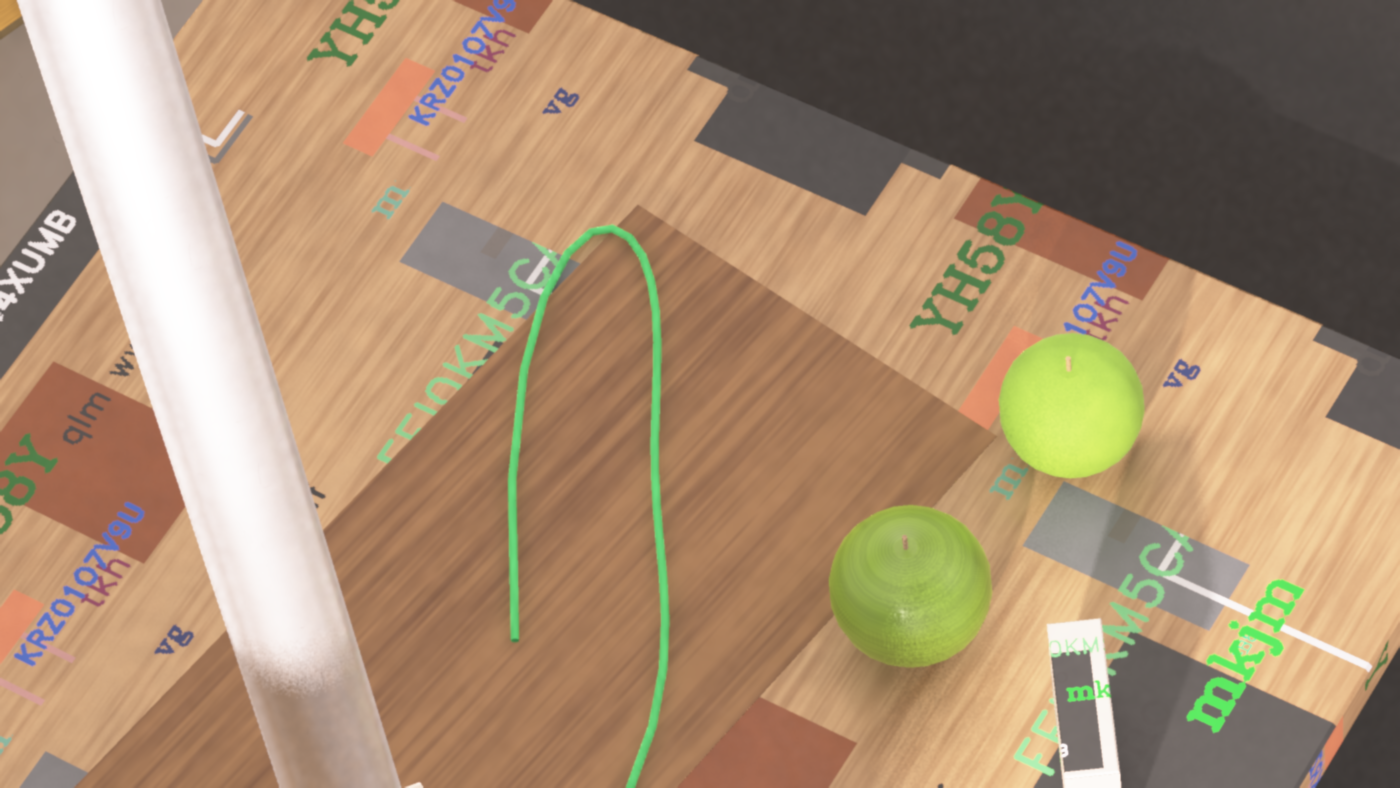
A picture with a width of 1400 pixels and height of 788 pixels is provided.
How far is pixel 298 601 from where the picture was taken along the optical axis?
96.41 inches

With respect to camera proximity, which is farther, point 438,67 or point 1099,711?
point 438,67

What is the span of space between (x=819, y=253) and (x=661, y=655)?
25.2 centimetres

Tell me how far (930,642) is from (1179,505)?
0.542 feet

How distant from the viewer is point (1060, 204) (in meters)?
3.225

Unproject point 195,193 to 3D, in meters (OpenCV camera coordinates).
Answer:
(-0.202, -0.080, 2.259)

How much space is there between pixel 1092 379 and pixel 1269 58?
280mm

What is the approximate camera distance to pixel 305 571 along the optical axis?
244.0 centimetres

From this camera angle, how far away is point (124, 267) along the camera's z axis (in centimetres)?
228.0

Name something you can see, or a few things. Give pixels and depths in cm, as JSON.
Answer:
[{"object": "box", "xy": [1083, 705], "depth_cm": 268.6}]

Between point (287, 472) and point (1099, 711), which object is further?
point (1099, 711)

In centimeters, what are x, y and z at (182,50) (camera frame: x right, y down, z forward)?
(-27.8, -18.5, 303.6)

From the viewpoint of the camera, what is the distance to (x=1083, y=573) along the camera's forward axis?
2.808m

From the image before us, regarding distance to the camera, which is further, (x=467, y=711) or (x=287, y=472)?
(x=467, y=711)

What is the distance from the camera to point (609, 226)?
294.2 centimetres

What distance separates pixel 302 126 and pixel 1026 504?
1.497ft

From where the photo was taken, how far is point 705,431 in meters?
2.874

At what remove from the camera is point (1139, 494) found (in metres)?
2.830
